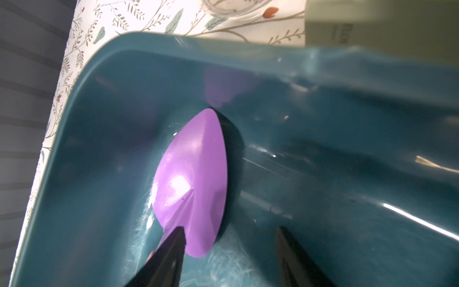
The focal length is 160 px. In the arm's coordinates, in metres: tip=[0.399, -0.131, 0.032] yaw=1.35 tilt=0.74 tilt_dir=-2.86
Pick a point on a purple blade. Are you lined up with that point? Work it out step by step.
Purple blade: pixel (192, 206)
Going straight down, the gripper lands at: (238, 225)
Error right in the picture ~ -0.026 m
Error up in the picture ~ 0.013 m
Picture right, in the arm's axes = (cos(yaw), sin(yaw)) = (cos(1.35), sin(1.35)) = (0.219, 0.976)
Picture up, in the arm's axes = (-sin(yaw), cos(yaw)) = (-0.976, 0.219)
Move = error right * picture right + error up * picture up = -0.026 * (0.219, 0.976) + 0.013 * (-0.976, 0.219) = (-0.018, -0.023) m
Target = tip + move = (0.399, -0.131) + (-0.018, -0.023) = (0.381, -0.154) m
Length of the move = sqrt((-0.018)**2 + (-0.023)**2) = 0.029 m
Lined up (within 0.02 m)? 0.029 >= 0.02, so no
